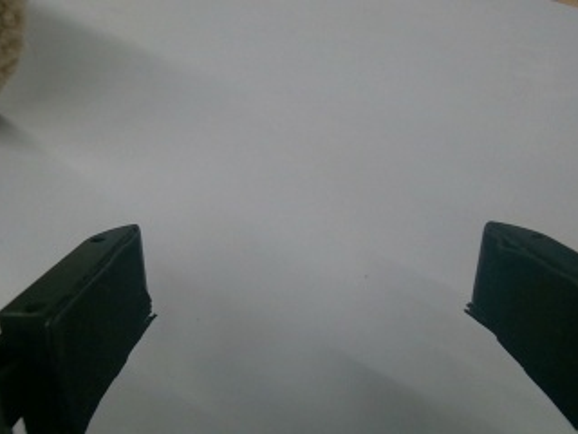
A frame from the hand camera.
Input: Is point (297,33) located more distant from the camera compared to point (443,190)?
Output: Yes
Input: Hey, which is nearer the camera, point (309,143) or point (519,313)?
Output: Point (519,313)
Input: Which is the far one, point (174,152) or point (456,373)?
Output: Point (174,152)
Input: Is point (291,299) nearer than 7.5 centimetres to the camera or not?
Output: No
